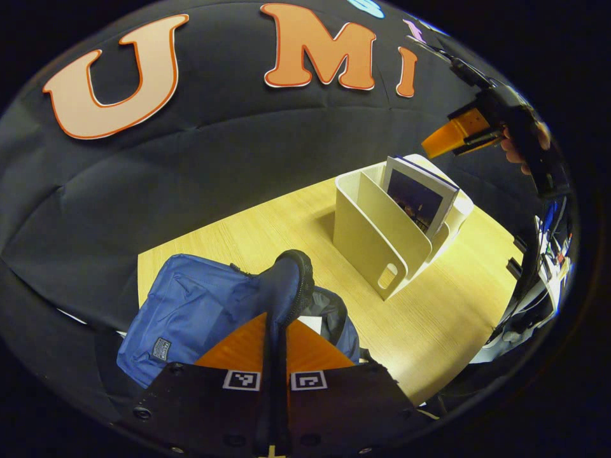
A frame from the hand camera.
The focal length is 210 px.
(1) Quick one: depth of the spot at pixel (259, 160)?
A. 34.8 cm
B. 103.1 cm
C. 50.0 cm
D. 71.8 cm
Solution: C
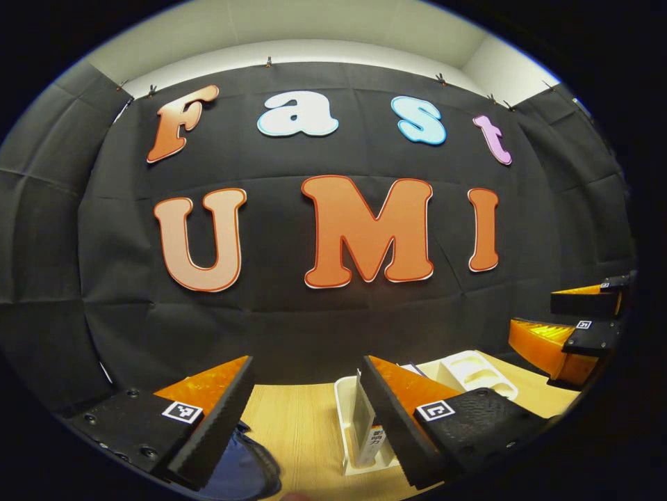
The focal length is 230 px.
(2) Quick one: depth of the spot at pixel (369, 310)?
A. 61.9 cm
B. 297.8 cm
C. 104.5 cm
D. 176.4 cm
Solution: A
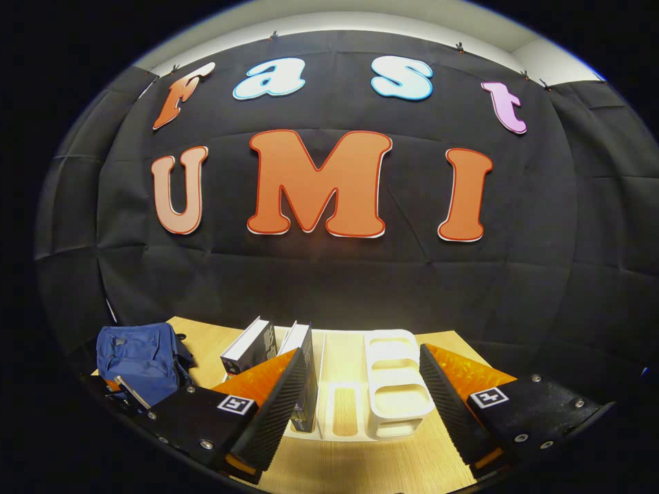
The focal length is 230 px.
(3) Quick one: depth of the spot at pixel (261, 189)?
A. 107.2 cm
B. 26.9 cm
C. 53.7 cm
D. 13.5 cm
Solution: C
